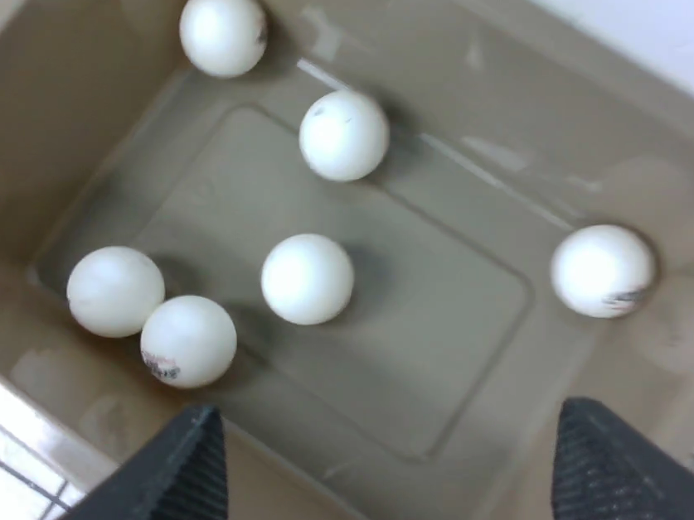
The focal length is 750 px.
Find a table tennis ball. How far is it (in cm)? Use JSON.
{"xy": [115, 286], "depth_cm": 28.0}
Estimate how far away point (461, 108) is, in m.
0.311
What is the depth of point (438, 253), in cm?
31.4
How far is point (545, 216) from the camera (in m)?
0.314
